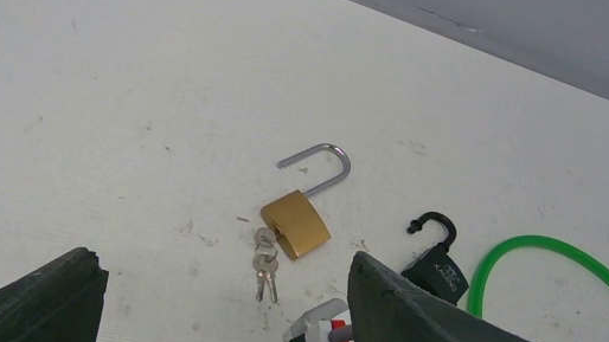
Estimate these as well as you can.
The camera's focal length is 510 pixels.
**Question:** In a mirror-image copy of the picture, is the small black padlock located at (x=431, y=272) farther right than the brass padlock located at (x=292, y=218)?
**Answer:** no

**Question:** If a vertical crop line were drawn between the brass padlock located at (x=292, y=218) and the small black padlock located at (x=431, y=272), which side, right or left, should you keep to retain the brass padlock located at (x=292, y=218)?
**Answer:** left

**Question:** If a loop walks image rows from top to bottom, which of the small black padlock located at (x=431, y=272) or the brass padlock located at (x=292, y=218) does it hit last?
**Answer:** the small black padlock

